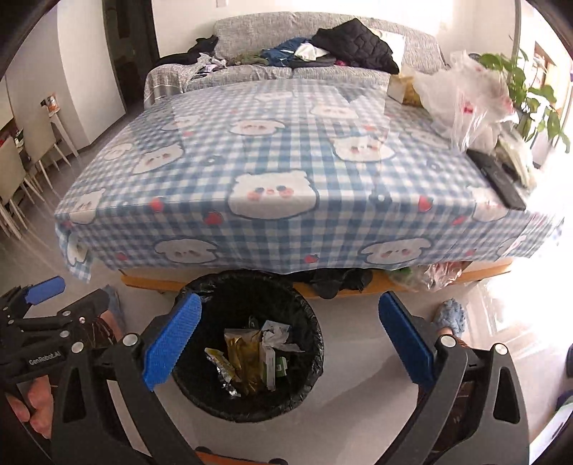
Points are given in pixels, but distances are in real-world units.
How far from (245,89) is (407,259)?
61.3 cm

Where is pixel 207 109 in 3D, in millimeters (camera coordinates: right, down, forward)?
(-204, -297, 445)

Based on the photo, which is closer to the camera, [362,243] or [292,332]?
[362,243]

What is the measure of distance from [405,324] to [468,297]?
805 mm

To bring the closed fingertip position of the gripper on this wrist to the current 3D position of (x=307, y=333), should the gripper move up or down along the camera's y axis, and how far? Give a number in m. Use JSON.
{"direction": "down", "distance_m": 0.140}

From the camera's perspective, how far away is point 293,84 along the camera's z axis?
55.5 centimetres

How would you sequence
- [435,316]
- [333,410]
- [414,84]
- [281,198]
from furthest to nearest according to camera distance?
[435,316], [333,410], [414,84], [281,198]

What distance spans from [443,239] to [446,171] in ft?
0.365

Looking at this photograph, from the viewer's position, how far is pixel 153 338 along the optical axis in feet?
0.214

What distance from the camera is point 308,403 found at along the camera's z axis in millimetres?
430

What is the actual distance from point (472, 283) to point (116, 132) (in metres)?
3.433

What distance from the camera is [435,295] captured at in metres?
0.604

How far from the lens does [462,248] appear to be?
1.033 ft

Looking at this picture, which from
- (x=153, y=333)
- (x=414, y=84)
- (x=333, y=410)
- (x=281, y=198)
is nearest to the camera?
(x=153, y=333)

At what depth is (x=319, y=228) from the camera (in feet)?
0.896

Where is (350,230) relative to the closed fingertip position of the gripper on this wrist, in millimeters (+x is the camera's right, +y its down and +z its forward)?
(75, -40, 149)

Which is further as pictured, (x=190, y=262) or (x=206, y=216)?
(x=190, y=262)

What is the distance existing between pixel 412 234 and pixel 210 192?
10.83 inches

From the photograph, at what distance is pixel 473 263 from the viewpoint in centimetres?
45.1

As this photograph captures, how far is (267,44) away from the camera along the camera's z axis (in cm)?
119.4

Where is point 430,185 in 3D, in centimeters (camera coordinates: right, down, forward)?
(19.1, -6.6, 25.7)

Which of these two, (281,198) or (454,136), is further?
(454,136)

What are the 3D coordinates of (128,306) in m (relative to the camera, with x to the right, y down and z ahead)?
(-0.584, 0.264, 0.597)

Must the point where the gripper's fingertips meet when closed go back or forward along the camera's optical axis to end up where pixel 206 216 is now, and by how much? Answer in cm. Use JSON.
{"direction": "forward", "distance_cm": 12.6}

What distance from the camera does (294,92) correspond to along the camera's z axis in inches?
19.65

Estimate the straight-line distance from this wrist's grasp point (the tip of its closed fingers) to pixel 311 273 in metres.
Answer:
0.351

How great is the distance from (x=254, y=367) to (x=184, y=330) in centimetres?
42.8
